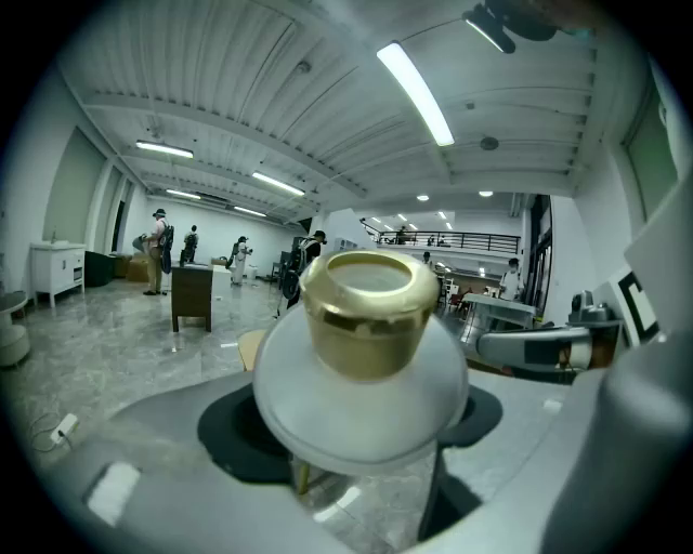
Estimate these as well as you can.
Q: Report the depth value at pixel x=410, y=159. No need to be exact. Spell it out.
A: One hundred ninety-six centimetres.
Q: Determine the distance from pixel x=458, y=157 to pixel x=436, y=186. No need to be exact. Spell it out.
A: Sixty centimetres.
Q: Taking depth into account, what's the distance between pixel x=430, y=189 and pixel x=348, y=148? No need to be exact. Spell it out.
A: One hundred forty-three centimetres.
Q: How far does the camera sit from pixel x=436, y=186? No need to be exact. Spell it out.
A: Two hundred nineteen centimetres.
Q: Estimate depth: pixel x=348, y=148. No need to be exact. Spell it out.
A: Two hundred two centimetres.
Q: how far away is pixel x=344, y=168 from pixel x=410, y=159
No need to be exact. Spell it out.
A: One hundred fourteen centimetres.
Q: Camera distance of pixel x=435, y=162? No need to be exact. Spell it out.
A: One hundred sixty-nine centimetres.
